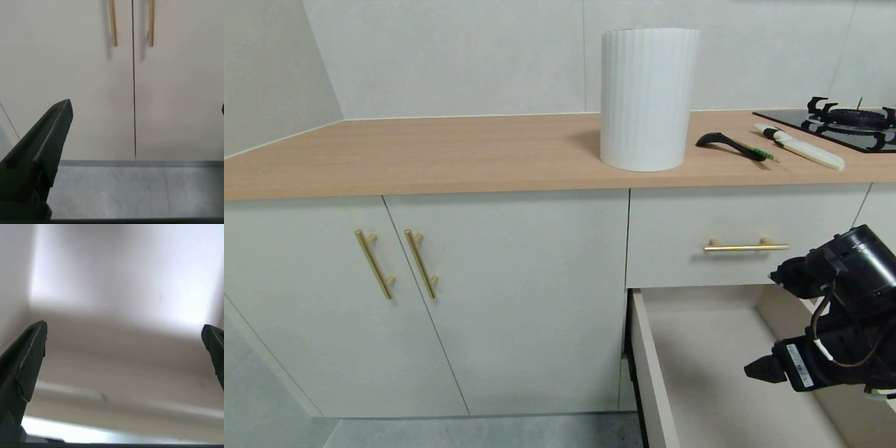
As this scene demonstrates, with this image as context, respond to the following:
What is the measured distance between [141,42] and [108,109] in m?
0.22

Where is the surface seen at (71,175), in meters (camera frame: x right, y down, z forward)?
(-0.163, 0.258, 0.834)

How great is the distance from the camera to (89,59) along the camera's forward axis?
19.73 inches

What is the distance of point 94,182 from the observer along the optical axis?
2.617 ft

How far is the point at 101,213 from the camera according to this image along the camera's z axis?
2.320 ft

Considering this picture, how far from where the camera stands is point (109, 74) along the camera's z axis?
20.60 inches

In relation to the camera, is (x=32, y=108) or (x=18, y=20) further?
(x=32, y=108)

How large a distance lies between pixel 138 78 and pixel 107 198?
0.47 m

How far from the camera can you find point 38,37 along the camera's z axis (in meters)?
0.48

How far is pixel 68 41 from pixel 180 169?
65.1 centimetres

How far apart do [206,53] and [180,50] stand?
2.50 inches

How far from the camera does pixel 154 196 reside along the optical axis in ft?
2.40

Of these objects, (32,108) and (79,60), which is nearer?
(79,60)

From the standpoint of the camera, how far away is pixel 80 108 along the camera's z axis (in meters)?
0.60

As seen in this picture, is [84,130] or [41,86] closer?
[41,86]

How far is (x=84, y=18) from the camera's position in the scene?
440 millimetres

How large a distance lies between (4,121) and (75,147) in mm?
236

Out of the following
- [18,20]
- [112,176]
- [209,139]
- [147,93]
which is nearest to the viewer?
[18,20]

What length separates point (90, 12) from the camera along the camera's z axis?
0.43 meters

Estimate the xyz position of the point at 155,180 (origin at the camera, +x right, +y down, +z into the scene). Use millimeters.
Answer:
(174, 274, 781)

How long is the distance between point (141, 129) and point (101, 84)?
0.20 m

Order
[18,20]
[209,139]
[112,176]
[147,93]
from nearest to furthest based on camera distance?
[18,20], [147,93], [209,139], [112,176]

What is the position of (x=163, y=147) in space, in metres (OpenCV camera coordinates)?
(0.178, 0.125, 0.686)
